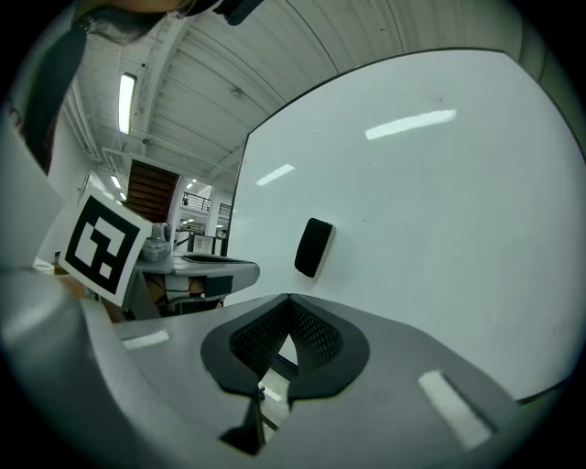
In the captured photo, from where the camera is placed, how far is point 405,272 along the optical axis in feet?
0.561

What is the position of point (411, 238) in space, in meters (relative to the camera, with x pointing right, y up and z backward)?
(0.176, -0.010, -0.170)

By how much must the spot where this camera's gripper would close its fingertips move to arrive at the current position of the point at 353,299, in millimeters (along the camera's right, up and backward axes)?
(111, -63, -109)

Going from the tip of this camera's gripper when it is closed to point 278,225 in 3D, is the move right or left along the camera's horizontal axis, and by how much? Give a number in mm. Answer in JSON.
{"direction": "left", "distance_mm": 31}

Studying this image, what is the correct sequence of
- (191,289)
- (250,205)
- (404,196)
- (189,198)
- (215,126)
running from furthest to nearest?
1. (189,198)
2. (215,126)
3. (250,205)
4. (404,196)
5. (191,289)

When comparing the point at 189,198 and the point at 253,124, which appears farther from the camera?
the point at 189,198

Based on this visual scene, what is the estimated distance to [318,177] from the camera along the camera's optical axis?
0.288 m

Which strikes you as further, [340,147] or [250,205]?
[250,205]

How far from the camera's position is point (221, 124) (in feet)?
4.644

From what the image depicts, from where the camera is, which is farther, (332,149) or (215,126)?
(215,126)

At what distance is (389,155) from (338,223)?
156mm

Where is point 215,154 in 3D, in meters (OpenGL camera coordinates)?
(-1.365, 1.361, -2.043)

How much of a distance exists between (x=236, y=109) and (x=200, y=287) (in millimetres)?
1934

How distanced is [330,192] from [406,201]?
138 mm

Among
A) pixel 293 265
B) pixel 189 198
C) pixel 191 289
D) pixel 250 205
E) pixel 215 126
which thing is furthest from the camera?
pixel 189 198

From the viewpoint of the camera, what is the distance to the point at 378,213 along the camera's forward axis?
0.675 feet

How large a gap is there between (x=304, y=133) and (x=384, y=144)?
0.705 ft

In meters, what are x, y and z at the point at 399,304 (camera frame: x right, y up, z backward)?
(0.163, -0.112, -0.169)

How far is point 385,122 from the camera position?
197 mm

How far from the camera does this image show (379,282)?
0.193m

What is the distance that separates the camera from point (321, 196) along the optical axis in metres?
0.278

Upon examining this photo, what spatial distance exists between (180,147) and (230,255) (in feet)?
8.404

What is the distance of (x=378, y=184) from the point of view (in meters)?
0.208

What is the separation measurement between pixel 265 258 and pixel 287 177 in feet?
0.730

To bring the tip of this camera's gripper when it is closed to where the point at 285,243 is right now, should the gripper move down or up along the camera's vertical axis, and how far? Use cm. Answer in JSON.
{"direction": "up", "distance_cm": 2.7}

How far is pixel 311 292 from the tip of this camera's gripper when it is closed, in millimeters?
182

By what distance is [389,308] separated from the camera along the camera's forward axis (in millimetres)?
177
